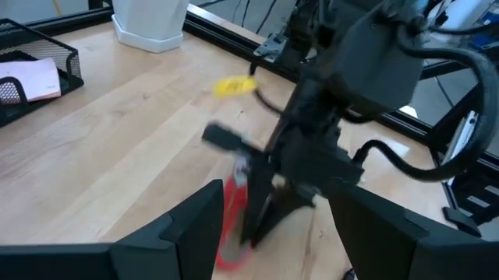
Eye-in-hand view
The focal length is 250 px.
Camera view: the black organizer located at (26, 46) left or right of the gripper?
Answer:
Left, no doubt.
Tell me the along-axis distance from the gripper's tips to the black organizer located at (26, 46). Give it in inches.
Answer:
Looks like 10.8 inches.
